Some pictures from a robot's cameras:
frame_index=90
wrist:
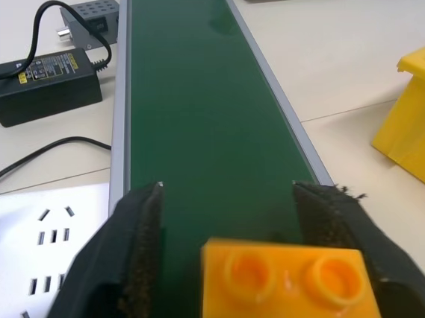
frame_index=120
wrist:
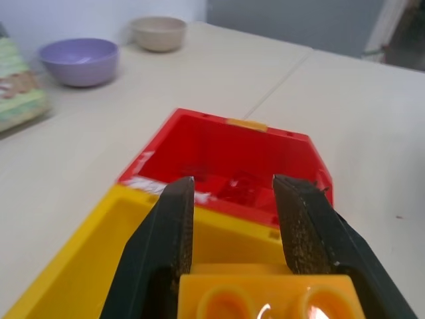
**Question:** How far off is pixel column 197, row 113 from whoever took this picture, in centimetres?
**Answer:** 27.0 cm.

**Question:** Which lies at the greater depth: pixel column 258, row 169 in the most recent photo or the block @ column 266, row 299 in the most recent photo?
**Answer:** Pixel column 258, row 169 in the most recent photo.

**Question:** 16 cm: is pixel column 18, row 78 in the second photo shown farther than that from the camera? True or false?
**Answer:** True.

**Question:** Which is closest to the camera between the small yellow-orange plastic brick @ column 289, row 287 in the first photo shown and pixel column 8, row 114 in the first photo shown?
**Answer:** The small yellow-orange plastic brick @ column 289, row 287 in the first photo shown.

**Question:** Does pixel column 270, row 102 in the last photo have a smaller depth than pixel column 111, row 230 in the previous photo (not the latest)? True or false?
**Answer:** False.

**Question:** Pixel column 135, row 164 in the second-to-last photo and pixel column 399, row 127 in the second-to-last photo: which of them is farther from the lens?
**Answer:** Pixel column 399, row 127 in the second-to-last photo.

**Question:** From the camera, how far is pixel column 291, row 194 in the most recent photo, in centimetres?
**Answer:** 8.1 cm.

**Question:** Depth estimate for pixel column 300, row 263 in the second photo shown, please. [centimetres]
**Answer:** 7.4 cm.

